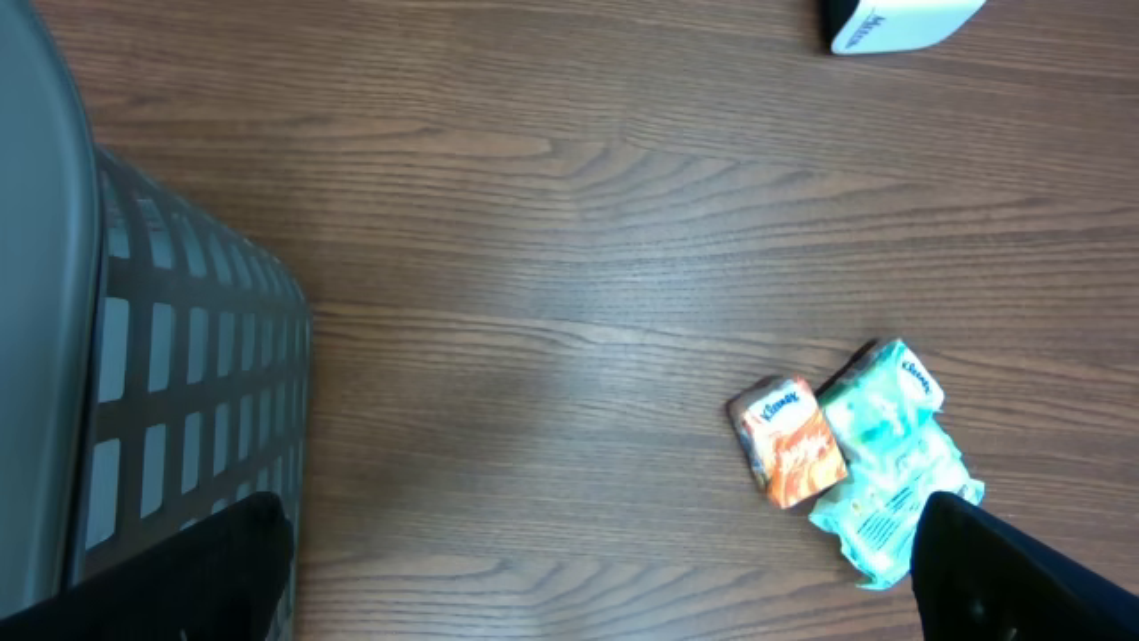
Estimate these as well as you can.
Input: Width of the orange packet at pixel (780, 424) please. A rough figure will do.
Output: Close to 5 centimeters.
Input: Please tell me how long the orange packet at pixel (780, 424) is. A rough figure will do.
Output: About 8 centimeters.
